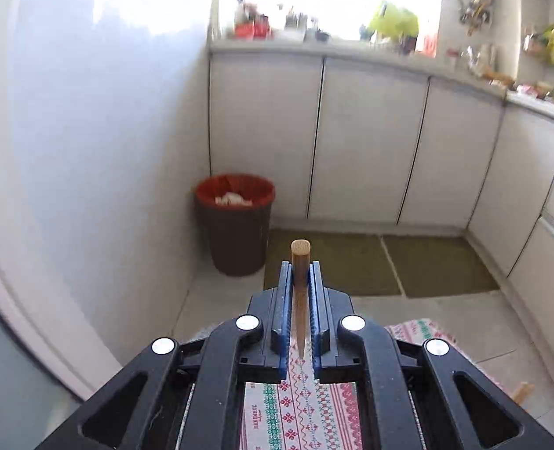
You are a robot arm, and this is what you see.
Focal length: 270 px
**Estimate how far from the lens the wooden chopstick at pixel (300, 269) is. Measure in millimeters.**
112

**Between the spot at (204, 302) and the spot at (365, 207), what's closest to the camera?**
spot at (204, 302)

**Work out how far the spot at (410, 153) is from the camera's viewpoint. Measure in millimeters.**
945

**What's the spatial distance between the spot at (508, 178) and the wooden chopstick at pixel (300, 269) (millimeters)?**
1172

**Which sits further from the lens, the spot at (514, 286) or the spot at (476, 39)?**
spot at (476, 39)

